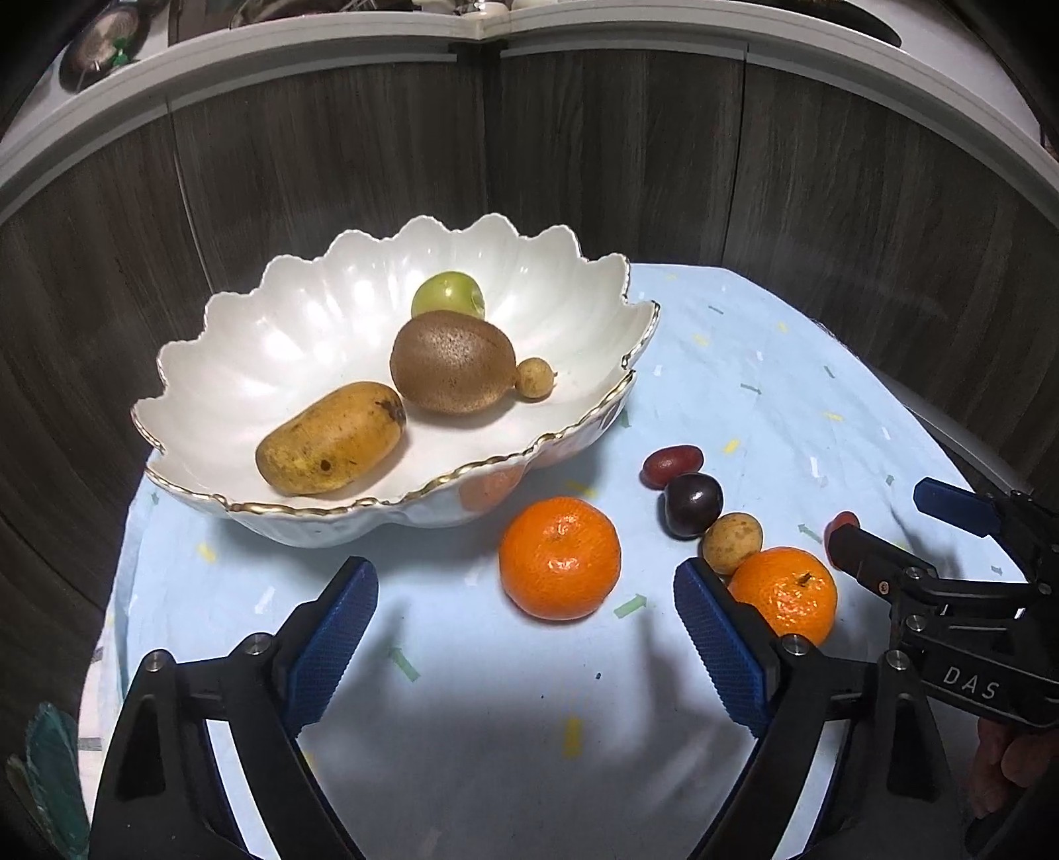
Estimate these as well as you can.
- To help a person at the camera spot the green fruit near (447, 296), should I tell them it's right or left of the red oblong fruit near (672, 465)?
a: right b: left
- b
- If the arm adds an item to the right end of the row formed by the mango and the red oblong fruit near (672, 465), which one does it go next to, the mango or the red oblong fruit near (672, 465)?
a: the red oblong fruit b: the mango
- a
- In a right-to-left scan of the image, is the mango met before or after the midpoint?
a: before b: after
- b
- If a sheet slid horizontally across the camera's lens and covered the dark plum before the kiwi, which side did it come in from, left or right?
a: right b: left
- a
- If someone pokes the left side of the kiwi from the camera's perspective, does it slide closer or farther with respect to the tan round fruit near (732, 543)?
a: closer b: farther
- a
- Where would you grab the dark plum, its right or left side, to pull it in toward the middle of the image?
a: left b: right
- a
